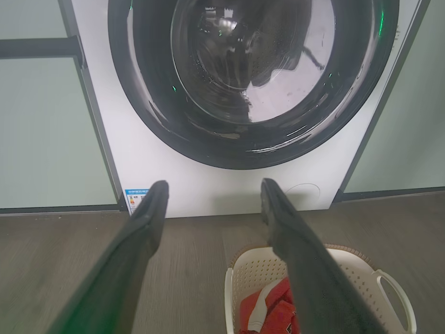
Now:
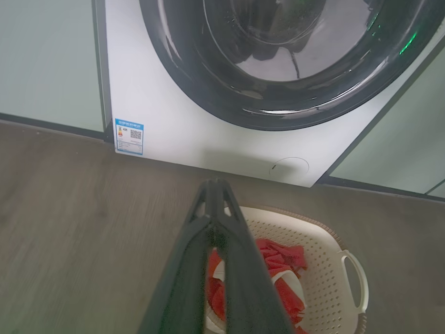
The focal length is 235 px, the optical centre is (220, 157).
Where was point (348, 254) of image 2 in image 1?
[382, 274]
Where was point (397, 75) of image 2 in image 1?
[373, 87]
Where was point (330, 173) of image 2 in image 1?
[344, 190]
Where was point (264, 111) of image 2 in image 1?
[260, 150]
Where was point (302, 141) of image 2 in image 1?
[305, 166]
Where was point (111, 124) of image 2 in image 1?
[122, 194]
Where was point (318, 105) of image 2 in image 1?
[308, 131]
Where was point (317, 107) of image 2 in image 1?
[308, 134]
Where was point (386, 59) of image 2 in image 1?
[357, 76]
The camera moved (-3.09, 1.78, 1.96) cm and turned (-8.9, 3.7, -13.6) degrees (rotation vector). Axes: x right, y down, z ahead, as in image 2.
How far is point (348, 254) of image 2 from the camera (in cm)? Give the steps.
In image 1: (382, 274)
Lens distortion: too large to triangulate
Estimated depth ≈ 43.9 cm
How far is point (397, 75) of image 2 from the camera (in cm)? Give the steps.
In image 1: (373, 87)
Lens distortion: too large to triangulate
Estimated depth ≈ 41.7 cm
